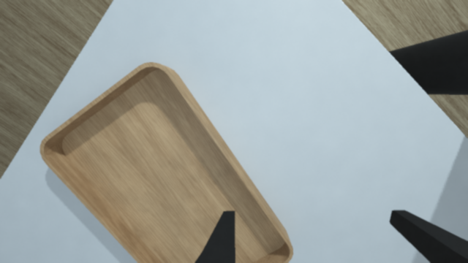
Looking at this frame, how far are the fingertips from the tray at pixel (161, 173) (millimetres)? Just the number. 203
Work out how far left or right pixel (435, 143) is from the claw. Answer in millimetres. right 218
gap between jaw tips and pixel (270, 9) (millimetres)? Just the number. 210
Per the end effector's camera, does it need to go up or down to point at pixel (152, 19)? up
